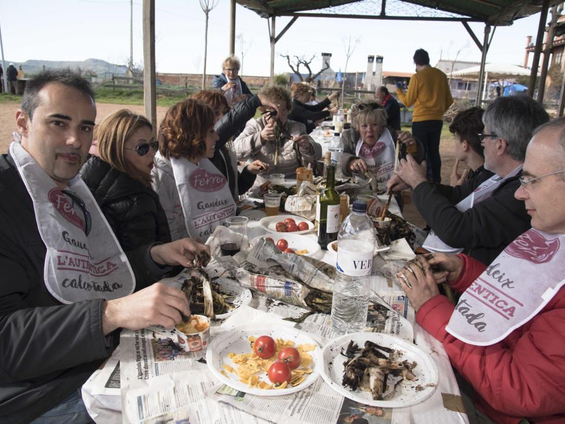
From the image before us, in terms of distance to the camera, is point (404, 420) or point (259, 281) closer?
point (404, 420)

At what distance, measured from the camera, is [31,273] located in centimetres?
158

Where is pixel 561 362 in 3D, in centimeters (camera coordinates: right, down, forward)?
(88, 47, 122)

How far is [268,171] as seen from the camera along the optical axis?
4.86 m

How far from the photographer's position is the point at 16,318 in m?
1.35

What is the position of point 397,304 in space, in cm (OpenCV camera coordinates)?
(53, 43, 180)

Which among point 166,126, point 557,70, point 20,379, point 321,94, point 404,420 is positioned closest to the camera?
point 404,420

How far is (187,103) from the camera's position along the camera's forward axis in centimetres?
314

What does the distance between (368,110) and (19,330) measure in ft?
14.8

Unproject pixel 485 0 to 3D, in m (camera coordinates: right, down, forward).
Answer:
(5.14, -5.35, 9.79)

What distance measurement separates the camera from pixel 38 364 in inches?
52.9

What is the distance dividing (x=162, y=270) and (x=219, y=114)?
107 inches

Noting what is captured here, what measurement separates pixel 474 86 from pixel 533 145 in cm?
5455

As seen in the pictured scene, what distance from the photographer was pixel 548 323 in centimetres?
132

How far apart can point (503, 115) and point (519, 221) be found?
0.73 m

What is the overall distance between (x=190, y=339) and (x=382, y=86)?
36.7 feet

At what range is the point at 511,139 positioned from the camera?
2.49 m

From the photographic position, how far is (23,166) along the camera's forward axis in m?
1.67

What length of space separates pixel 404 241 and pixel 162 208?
1.61m

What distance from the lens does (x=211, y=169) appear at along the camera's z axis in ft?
11.0

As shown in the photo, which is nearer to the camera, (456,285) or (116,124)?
(456,285)

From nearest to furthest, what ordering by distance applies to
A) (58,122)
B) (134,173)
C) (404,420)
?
(404,420) < (58,122) < (134,173)
